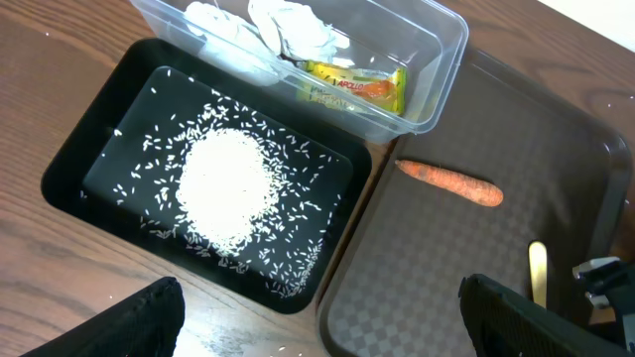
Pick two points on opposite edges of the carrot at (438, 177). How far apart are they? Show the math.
Physical size ≈ 13.7 cm
Endpoints: (396, 164), (503, 199)
Size in pixels = √((503 − 396)² + (199 − 164)²) = 113 px
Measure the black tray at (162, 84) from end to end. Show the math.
Physical size ≈ 27.8 cm
Endpoints: (86, 113), (341, 233)
Size in pixels = √((341 − 86)² + (233 − 113)²) = 282 px
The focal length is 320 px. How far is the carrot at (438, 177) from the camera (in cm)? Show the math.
Distance = focal length × physical size ÷ size in pixels = 320 × 13.7 ÷ 113 = 38.8 cm
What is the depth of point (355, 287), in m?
0.35
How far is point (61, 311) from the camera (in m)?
0.31
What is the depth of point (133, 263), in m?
0.33
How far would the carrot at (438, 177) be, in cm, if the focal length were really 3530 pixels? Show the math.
Distance = focal length × physical size ÷ size in pixels = 3530 × 13.7 ÷ 113 = 428.0 cm
